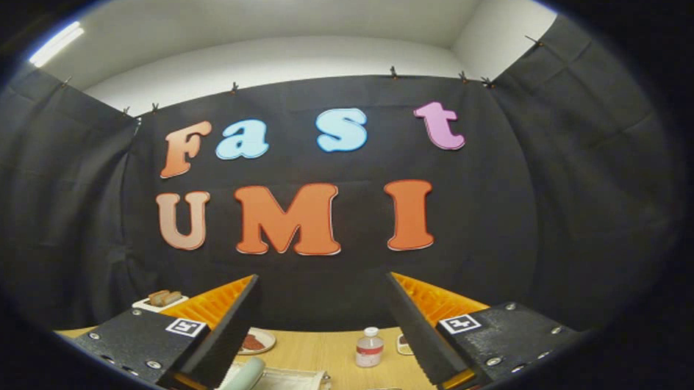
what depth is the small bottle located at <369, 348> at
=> 40.8 cm
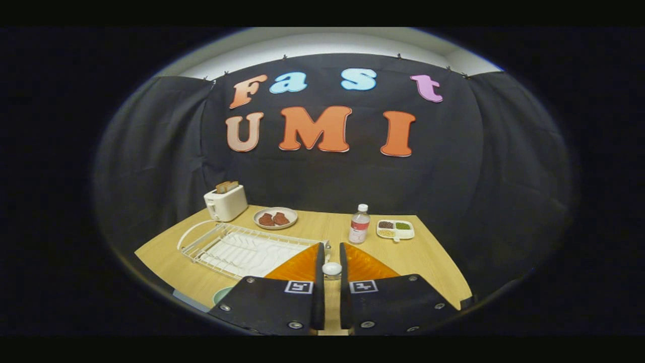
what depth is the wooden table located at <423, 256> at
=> 46.2 cm
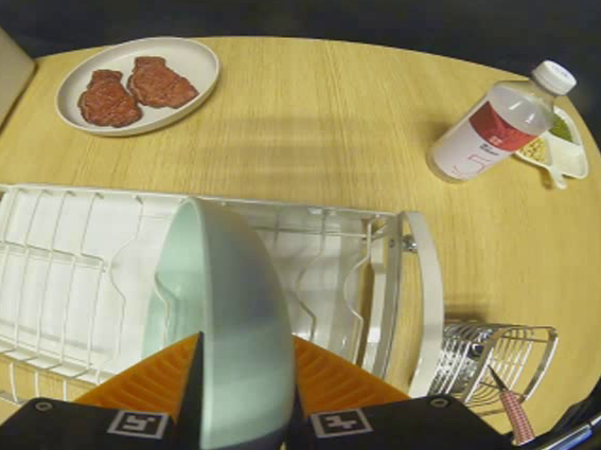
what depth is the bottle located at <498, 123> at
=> 23.0 cm
